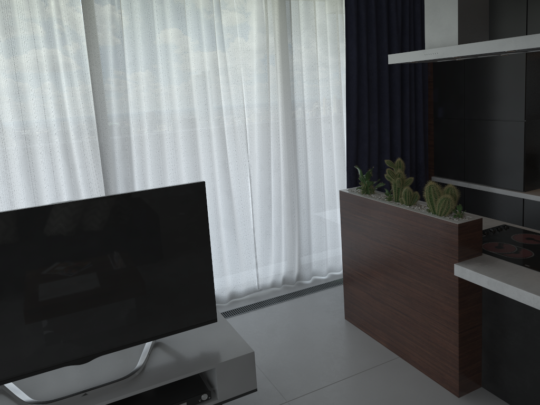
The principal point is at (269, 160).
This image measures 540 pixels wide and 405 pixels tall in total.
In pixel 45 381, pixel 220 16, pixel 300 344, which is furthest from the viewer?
pixel 220 16

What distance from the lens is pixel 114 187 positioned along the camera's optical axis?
10.8 feet

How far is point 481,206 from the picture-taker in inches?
159

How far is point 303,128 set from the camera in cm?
390

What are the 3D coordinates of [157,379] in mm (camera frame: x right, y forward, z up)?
(-481, 1988, -933)

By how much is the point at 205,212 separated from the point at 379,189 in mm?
2521

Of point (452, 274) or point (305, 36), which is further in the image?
point (305, 36)

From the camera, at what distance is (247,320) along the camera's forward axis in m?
3.48

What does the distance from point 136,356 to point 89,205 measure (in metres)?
0.77

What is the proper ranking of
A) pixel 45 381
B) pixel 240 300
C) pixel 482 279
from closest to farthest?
pixel 45 381 < pixel 482 279 < pixel 240 300

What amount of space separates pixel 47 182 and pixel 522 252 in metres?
2.93

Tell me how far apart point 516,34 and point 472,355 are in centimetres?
240

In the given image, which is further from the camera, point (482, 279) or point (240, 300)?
point (240, 300)

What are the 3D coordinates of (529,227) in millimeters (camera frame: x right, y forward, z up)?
(2038, 3662, -520)

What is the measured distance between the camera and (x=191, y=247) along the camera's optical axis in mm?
2176

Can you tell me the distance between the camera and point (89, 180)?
10.5ft

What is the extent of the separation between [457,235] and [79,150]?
244 cm

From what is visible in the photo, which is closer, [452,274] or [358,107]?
[452,274]

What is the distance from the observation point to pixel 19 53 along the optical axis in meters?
2.95

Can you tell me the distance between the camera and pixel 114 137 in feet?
10.8

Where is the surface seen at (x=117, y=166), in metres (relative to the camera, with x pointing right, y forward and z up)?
(-1.08, 3.31, -0.04)

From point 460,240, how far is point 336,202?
5.95 feet

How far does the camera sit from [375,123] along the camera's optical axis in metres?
4.16
